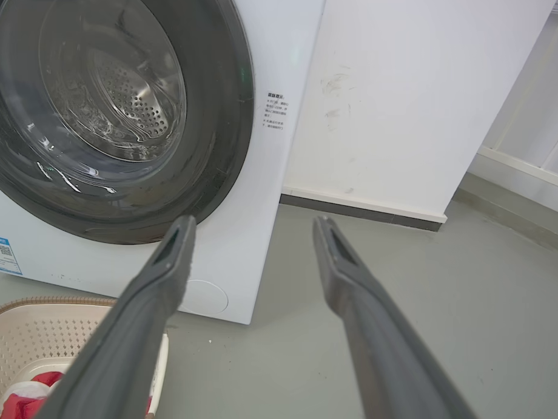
pixel x=324, y=134 further from lens than pixel x=170, y=130
(yes/no)
Answer: Yes
Is it pixel x=509, y=45 or pixel x=540, y=105 that's farther from the camera?
Answer: Between pixel x=509, y=45 and pixel x=540, y=105, the more distant from the lens is pixel x=540, y=105.
What's the distance from my viewpoint to pixel x=8, y=89?
Answer: Pixel x=8, y=89 lies at roughly 420 mm from the camera.
How far does the camera sit from pixel x=534, y=308?
Answer: The estimated depth of pixel x=534, y=308 from the camera is 956 mm.
What's the depth to pixel x=259, y=382?
Answer: The estimated depth of pixel x=259, y=382 from the camera is 597 mm.
